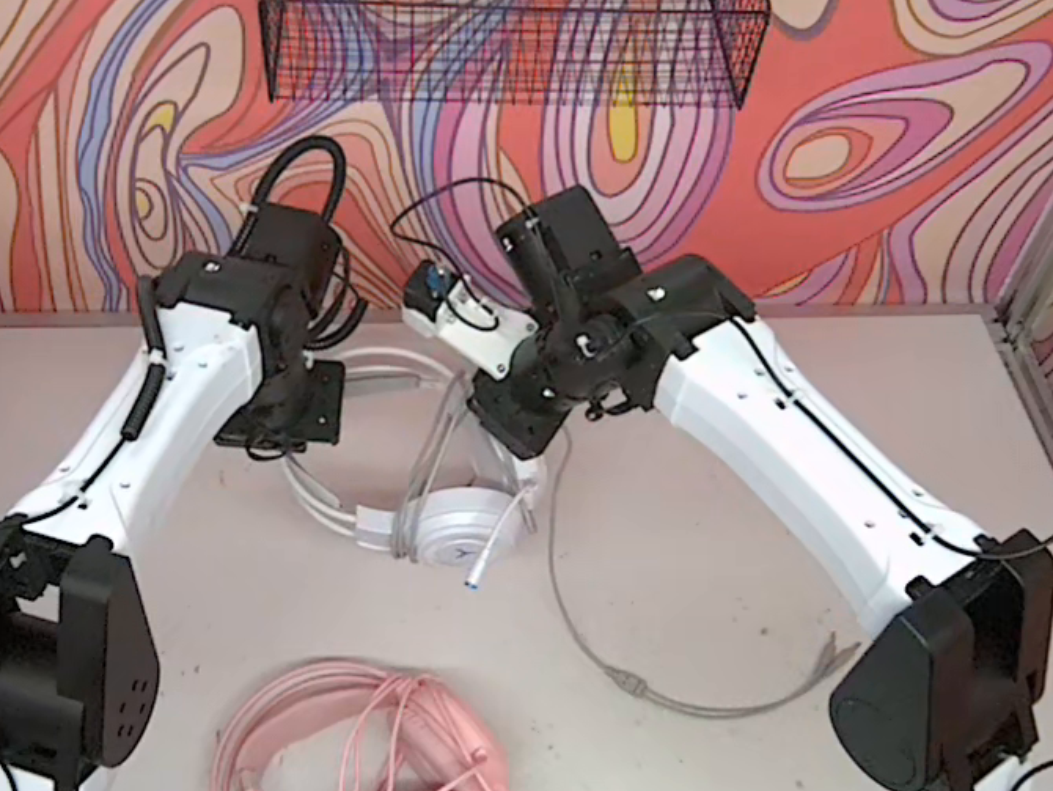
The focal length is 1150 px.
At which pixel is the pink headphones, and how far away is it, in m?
(443, 787), 0.774 m
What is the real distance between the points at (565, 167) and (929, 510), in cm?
67.1
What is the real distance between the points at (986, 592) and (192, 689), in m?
0.62
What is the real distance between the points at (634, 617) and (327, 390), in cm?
34.6
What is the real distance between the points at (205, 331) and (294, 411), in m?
0.18
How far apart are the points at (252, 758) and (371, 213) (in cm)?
57.5
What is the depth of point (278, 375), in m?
0.77
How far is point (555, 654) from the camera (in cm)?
98.4
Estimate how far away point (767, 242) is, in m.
1.23
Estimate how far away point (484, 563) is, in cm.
81.3
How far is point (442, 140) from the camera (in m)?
1.13
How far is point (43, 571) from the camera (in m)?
0.58
